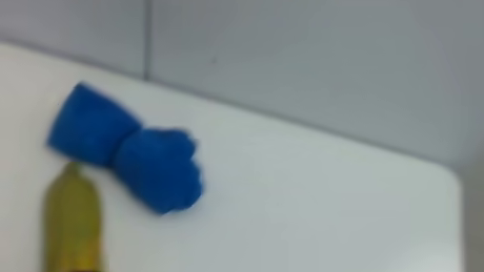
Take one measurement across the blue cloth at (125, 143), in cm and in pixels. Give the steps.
Actual size ≈ 16.9 cm
Opposite edges: (63, 104), (201, 191)
Size in pixels = √((201 − 63)² + (191 − 104)²) = 163 px
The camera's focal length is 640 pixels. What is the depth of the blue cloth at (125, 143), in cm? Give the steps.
Distance from the camera = focal length × actual size / size in pixels = 640 × 16.9 / 163 = 66.4 cm
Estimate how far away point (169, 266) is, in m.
0.64
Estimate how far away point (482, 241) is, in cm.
110.6
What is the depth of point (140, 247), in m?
0.64
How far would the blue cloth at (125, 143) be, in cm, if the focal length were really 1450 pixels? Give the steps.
Distance from the camera = focal length × actual size / size in pixels = 1450 × 16.9 / 163 = 150.3 cm
